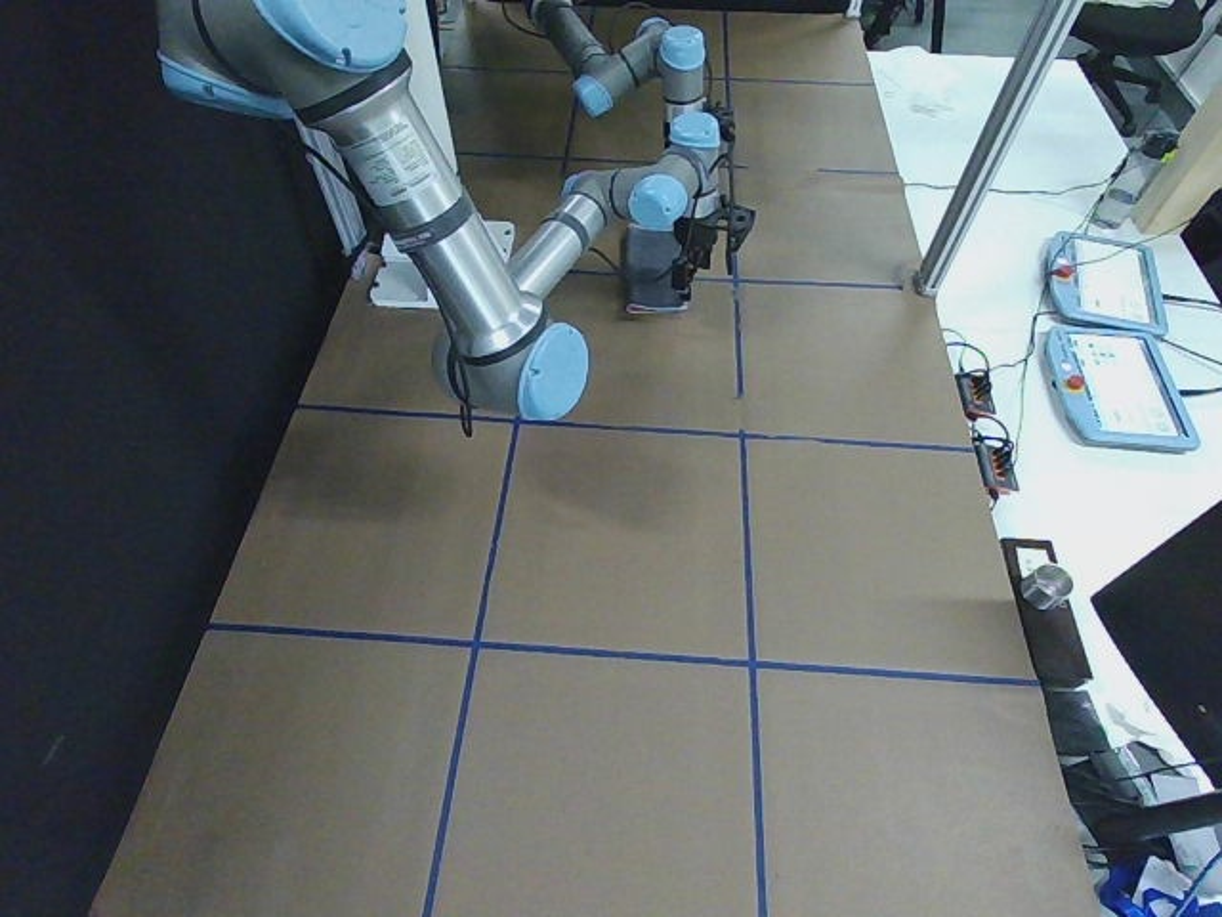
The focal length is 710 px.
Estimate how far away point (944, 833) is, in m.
0.886
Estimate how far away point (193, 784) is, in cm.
91.6
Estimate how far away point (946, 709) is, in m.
0.971
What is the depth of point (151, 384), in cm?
99.0
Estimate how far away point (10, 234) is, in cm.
72.5
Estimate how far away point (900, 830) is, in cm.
88.6
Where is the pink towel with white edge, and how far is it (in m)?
(652, 255), 1.500 m
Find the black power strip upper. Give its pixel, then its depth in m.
(974, 386), 1.378 m
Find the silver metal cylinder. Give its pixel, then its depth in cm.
(1049, 587), 109.1 cm
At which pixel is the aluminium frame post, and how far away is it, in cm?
(982, 184), 121.4 cm
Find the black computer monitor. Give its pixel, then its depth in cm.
(1165, 610), 88.3 cm
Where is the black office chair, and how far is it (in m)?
(1119, 44), 3.058 m
